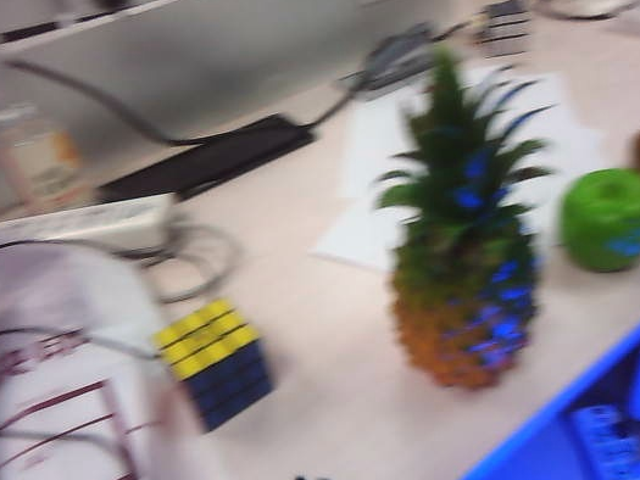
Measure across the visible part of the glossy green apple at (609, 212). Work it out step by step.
True span ≈ 8.5 cm
Opposite edges: (604, 271), (614, 168)
Span in the image = √((614 − 604)² + (271 − 168)²) = 103 px
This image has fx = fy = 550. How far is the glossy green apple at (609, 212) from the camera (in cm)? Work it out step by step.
Distance from the camera = focal length × true span ÷ span in the image = 550 × 8.5 ÷ 103 = 45.4 cm
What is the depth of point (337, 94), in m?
0.81
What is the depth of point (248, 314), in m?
0.48
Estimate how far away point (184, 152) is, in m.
0.72
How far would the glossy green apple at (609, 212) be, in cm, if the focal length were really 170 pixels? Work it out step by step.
Distance from the camera = focal length × true span ÷ span in the image = 170 × 8.5 ÷ 103 = 14.0 cm
